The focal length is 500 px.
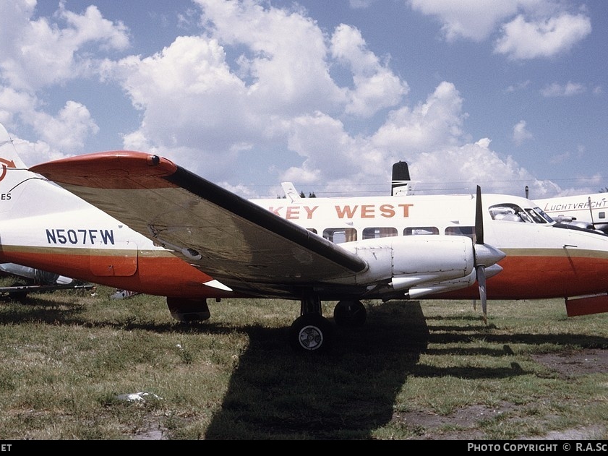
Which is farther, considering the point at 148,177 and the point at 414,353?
the point at 414,353

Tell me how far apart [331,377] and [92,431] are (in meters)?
3.31

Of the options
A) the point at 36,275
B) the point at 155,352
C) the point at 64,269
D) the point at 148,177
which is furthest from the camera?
the point at 36,275

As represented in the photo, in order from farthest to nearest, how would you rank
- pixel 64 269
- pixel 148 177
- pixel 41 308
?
pixel 41 308
pixel 64 269
pixel 148 177

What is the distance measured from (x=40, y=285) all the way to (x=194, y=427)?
534 inches

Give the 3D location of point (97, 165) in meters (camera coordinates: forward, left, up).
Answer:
(4.20, 1.74, 0.52)

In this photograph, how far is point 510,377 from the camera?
7.11 m

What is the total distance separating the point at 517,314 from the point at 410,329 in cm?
442

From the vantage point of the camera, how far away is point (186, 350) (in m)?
8.52

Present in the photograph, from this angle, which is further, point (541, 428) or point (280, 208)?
point (280, 208)

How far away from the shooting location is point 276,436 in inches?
192

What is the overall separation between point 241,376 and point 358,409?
1940 millimetres

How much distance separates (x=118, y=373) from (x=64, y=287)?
357 inches

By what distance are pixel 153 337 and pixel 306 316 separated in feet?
10.8

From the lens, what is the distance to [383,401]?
6099 mm

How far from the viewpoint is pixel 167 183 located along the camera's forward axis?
15.2ft

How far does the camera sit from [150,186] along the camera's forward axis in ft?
15.5

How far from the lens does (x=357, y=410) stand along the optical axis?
5800 millimetres

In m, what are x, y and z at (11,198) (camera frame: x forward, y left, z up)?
(10.99, 6.49, 0.66)

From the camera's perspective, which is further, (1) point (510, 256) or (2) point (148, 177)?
(1) point (510, 256)

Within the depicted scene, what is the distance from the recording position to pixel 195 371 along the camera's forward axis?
289 inches

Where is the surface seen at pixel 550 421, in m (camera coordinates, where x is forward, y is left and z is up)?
(5.33, -2.60, -2.05)

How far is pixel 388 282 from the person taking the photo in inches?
313
